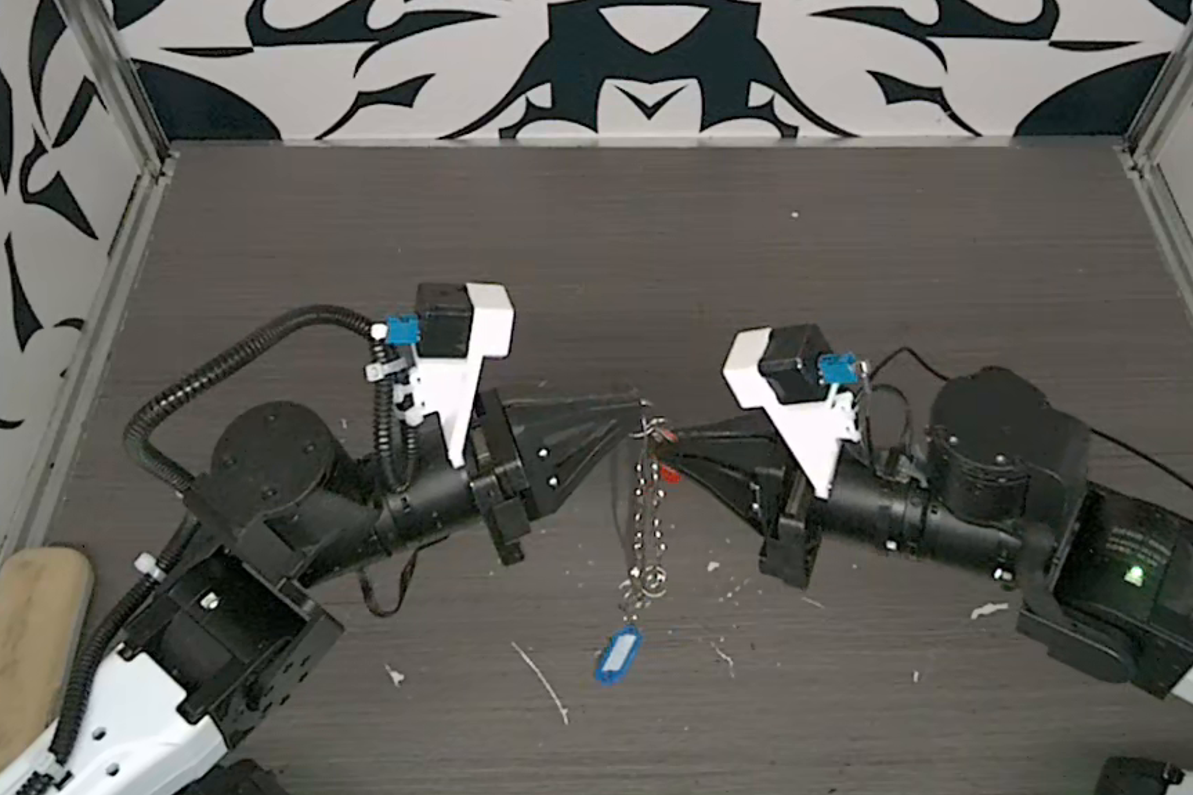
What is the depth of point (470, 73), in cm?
120.6
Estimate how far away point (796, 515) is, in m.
0.537
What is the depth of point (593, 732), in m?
0.826
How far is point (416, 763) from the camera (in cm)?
81.4
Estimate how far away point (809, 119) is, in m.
1.268
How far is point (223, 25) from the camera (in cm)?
114.4
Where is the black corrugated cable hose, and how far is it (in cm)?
(191, 382), 42.8 cm
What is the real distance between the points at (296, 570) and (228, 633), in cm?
5.0
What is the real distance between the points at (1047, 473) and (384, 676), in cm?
59.0
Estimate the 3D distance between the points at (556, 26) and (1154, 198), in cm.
73.9
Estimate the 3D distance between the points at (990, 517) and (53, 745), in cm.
44.4
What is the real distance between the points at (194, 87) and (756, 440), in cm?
89.9
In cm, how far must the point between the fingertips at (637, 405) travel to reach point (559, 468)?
5.7
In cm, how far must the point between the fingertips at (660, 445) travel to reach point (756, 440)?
6.9
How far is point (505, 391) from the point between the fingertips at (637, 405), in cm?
7.6
